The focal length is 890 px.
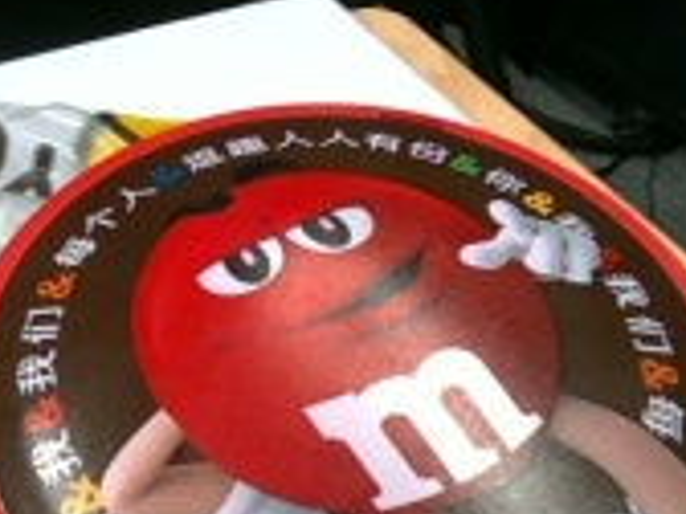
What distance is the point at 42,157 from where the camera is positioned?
279mm

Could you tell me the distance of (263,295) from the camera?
0.072 meters

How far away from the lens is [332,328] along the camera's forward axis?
0.231 feet

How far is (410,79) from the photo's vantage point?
1.635 ft

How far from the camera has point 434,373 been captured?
0.224 ft

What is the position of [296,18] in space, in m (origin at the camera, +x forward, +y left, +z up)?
(0.522, 0.029, 0.140)

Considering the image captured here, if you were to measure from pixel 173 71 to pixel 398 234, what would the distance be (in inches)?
16.33

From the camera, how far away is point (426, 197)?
3.20 inches

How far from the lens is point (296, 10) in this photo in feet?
1.727

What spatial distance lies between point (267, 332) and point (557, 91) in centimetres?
172.1

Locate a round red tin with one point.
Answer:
(353, 450)

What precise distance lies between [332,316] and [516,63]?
1691 millimetres

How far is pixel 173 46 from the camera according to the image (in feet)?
1.583

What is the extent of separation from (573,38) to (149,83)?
1335mm

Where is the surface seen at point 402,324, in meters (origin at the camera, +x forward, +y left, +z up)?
(0.071, -0.004, -0.005)
